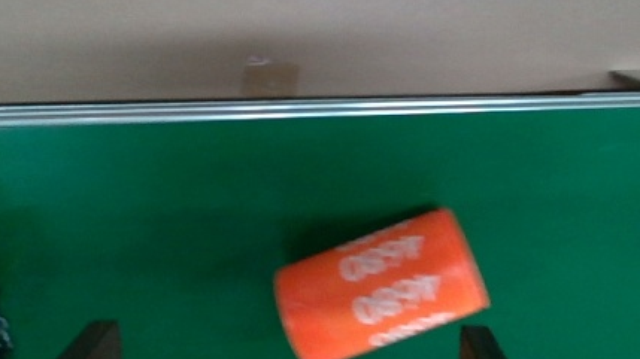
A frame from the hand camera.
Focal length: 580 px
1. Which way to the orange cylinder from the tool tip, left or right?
Right.
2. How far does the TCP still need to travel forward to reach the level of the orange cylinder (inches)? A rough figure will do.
3 inches.
